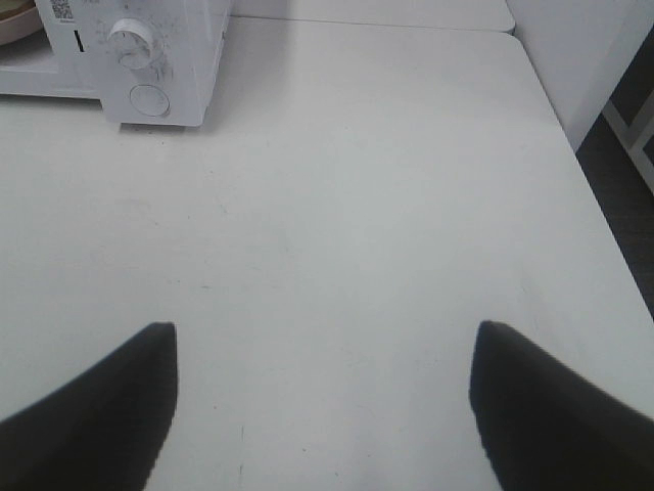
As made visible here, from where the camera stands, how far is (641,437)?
2.88 inches

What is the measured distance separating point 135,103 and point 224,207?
0.436ft

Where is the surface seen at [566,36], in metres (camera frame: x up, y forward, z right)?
(0.213, 0.578, 0.269)

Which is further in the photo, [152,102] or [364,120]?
[364,120]

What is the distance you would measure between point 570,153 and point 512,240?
6.07 inches

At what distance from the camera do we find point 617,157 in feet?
5.40

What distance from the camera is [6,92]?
1.673 feet

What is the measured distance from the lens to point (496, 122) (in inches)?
22.64

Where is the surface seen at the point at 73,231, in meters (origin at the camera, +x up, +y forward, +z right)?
(-0.005, 0.439, -0.216)

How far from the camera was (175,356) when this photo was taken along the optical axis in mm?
120

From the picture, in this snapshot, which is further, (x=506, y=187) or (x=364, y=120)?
(x=364, y=120)

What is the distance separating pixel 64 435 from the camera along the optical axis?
0.07 metres

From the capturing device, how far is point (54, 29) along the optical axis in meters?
0.43

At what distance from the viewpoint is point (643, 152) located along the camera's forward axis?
1.57 m

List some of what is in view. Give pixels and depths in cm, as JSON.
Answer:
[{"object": "timer knob", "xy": [132, 40], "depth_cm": 41.8}]

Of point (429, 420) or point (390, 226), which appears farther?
point (390, 226)

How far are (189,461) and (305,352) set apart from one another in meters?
0.10

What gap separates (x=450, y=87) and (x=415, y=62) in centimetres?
6.0
